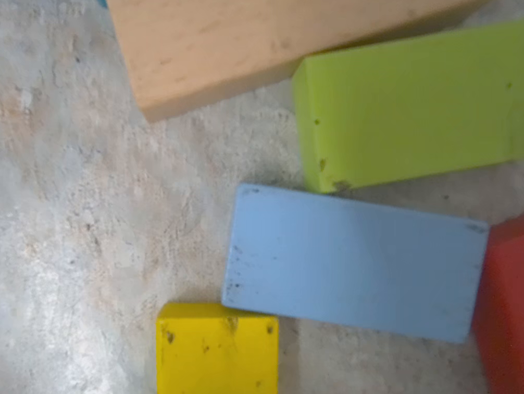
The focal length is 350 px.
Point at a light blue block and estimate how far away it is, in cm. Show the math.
Pixel: (351, 261)
Edge pixels: (229, 244), (479, 283)
Size in the image = √((479 − 229)² + (283 − 244)²) = 253 px
Physical size ≈ 6.0 cm
Depth = focal length × physical size ÷ size in the image = 350 × 6.0 ÷ 253 = 8.3 cm
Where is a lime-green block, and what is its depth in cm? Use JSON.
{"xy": [433, 104], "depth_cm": 8.2}
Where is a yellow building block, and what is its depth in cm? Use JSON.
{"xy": [217, 380], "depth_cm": 8.3}
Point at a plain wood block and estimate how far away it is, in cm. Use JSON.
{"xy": [298, 10], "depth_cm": 8.1}
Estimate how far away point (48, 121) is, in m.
0.098
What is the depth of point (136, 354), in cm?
10.1
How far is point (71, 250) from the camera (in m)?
0.100
